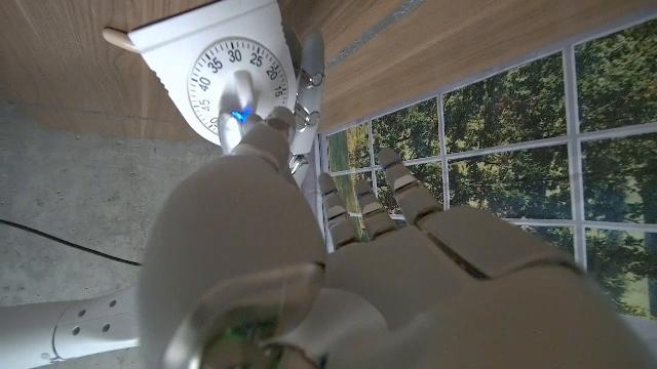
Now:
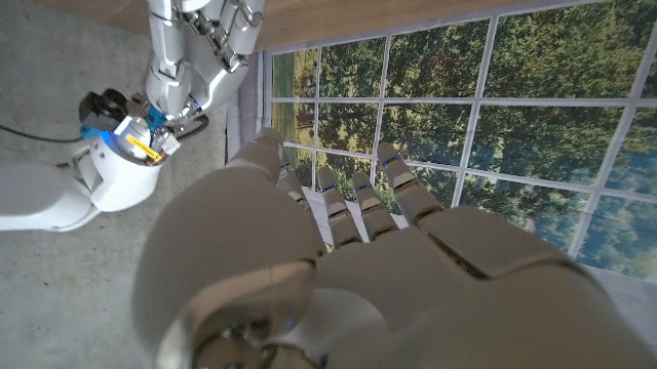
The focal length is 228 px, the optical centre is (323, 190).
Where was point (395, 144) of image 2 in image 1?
[472, 201]
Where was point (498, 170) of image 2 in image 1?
[642, 220]
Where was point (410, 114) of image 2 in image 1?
[482, 166]
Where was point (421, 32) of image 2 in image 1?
[476, 83]
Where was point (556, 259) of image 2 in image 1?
on the gripper
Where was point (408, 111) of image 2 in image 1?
[479, 163]
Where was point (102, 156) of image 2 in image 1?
hidden
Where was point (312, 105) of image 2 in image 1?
[369, 173]
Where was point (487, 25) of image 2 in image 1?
[559, 57]
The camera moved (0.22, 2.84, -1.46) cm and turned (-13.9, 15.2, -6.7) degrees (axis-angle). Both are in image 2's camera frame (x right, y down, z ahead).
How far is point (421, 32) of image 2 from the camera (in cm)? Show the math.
Same point in image 1: (476, 83)
Lens distortion: small, but non-square pixels can throw off triangulation
Depth by eye: about 48.8 cm
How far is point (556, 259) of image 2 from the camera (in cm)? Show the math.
Same point in image 1: it moves with the camera, so can't triangulate
Depth by eye: about 5.4 cm
